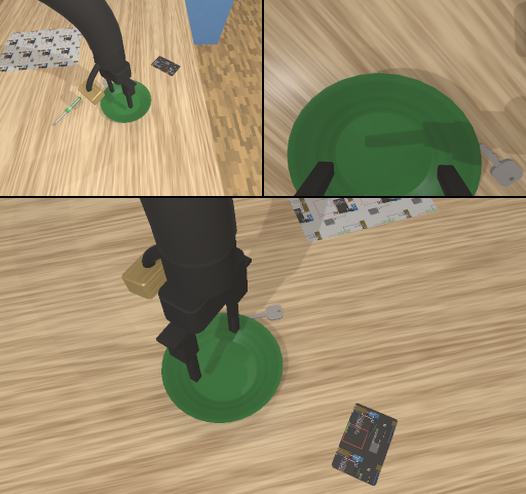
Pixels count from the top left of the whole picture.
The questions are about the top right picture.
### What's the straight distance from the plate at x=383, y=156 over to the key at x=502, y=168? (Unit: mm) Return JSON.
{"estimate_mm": 101}

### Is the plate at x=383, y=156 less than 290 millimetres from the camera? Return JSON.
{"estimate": true}

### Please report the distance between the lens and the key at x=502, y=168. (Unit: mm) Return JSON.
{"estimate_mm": 138}

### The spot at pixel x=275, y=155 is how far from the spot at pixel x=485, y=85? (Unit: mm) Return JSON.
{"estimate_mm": 196}

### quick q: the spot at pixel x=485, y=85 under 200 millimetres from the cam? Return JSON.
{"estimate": true}

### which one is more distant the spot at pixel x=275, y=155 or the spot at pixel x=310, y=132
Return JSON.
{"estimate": "spot at pixel x=275, y=155"}

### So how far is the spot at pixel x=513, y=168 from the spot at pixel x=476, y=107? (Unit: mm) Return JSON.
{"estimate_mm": 62}

